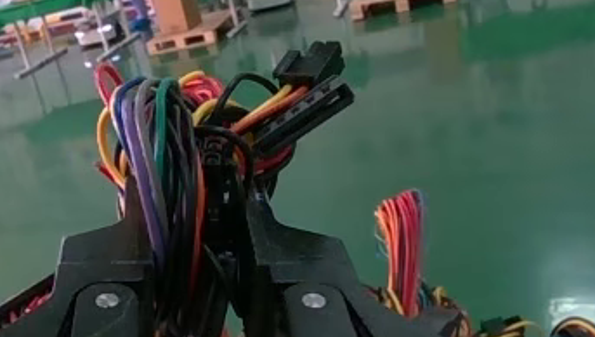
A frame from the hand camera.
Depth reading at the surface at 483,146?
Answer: 3.57 m
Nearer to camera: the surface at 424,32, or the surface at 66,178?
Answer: The surface at 66,178
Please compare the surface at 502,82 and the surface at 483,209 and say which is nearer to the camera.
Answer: The surface at 483,209
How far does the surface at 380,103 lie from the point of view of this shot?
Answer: 4.42 m
